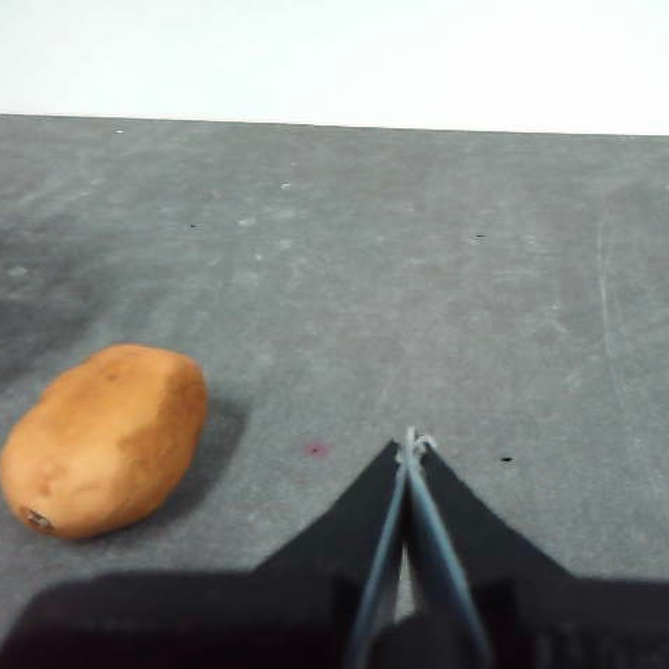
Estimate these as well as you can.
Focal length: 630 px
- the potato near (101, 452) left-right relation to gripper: left
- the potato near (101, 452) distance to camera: 22.9 centimeters
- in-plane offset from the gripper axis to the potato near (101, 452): left 11.3 centimeters / down 5.1 centimeters
